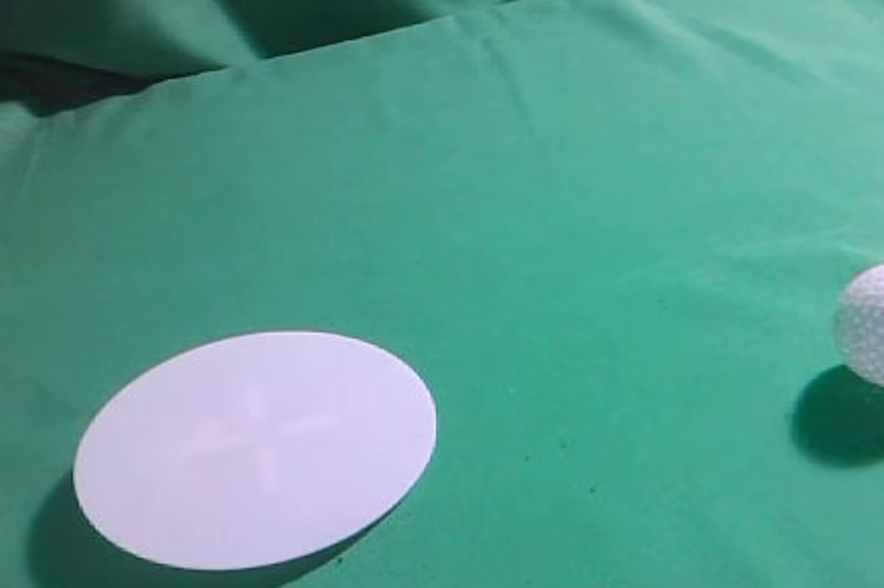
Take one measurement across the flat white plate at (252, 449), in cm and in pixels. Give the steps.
Physical size ~ 11.9 cm
Opposite edges: (79, 505), (431, 395)
Size in the image = sqrt((431 - 79)**2 + (505 - 395)**2) = 369 px
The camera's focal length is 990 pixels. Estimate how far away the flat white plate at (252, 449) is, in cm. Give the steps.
Distance from the camera = focal length * physical size / size in the image = 990 * 11.9 / 369 = 31.9 cm
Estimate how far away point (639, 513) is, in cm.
30.5
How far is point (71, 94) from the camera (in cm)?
66.0
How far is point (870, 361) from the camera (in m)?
0.32
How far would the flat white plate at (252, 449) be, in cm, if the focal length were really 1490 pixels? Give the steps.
Distance from the camera = focal length * physical size / size in the image = 1490 * 11.9 / 369 = 48.1 cm
